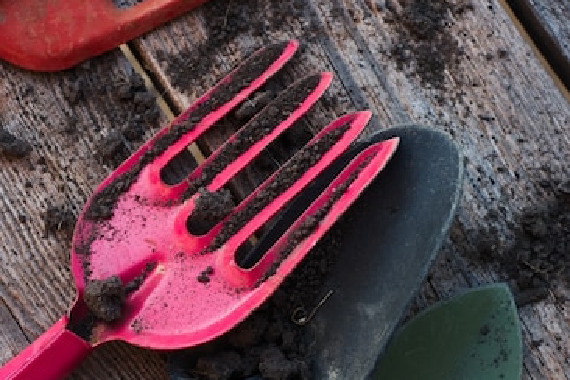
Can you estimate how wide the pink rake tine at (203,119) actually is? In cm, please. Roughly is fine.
1

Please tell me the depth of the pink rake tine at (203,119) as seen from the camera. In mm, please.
564

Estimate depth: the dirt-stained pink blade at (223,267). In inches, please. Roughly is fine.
21

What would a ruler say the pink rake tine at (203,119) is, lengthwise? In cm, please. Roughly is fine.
10

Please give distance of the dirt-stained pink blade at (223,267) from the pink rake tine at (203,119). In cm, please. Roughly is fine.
6

